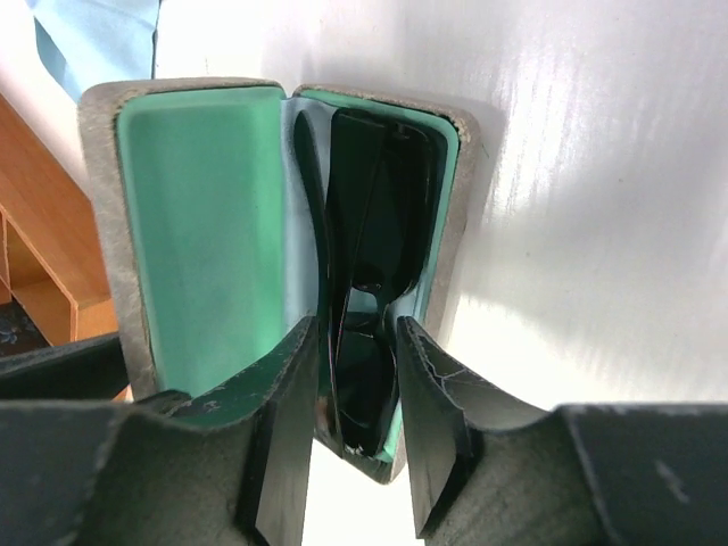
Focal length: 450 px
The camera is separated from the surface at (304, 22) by 157 millimetres.
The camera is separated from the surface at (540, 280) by 139 millimetres.
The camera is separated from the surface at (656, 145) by 110 millimetres.
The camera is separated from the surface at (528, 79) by 122 millimetres.
